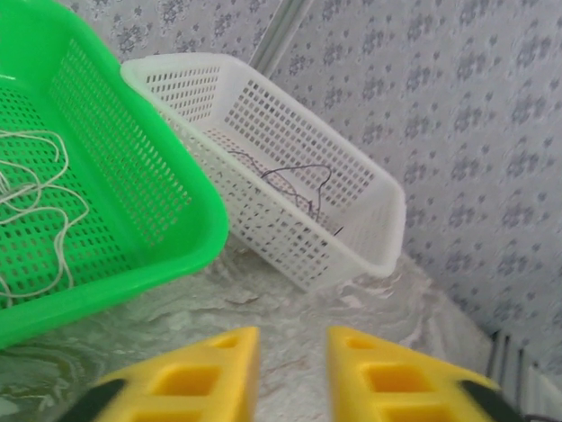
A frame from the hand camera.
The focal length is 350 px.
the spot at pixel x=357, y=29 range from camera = 683 mm.
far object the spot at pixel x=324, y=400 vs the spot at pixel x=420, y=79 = The spot at pixel x=420, y=79.
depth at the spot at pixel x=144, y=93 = 335 mm.
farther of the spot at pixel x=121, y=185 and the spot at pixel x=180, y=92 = The spot at pixel x=180, y=92.
